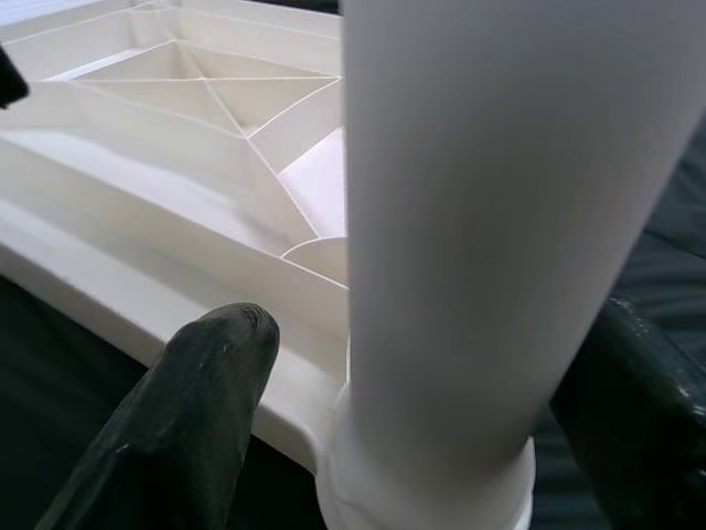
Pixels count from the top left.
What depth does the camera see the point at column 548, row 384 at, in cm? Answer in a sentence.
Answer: The point at column 548, row 384 is at a depth of 6.9 centimeters.
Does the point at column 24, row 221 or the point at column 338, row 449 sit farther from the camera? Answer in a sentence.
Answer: In this photo, of the point at column 24, row 221 and the point at column 338, row 449, the more distant one is the point at column 24, row 221.
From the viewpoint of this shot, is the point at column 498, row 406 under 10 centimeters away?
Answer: yes
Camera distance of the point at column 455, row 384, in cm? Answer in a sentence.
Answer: The point at column 455, row 384 is at a depth of 6.2 centimeters.
